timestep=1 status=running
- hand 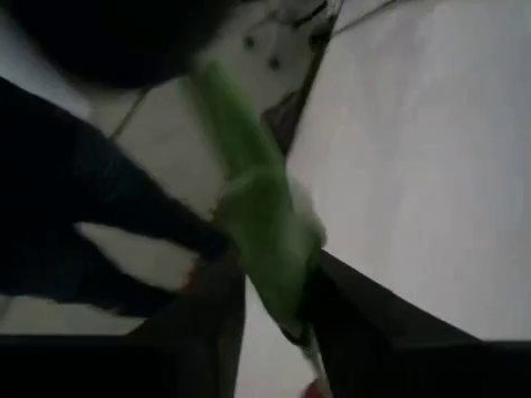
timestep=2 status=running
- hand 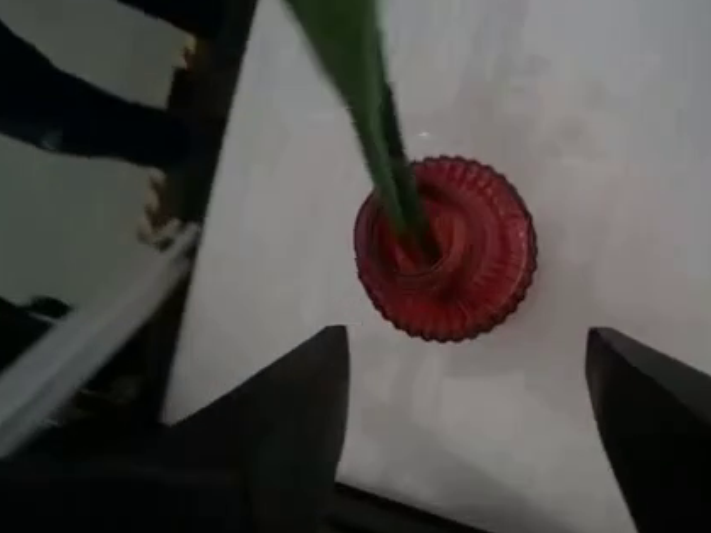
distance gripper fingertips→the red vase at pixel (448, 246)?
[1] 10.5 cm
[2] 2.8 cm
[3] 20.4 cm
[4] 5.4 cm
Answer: 4
